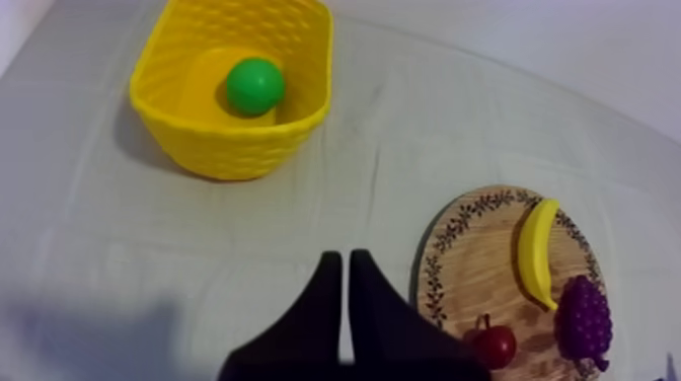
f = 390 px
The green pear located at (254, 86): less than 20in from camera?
Yep.
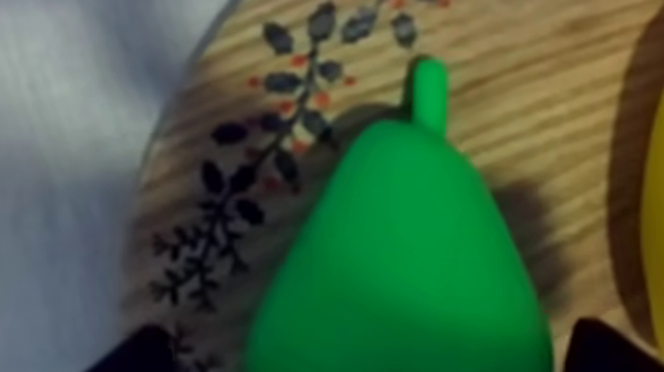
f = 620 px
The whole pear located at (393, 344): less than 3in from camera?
Nope.
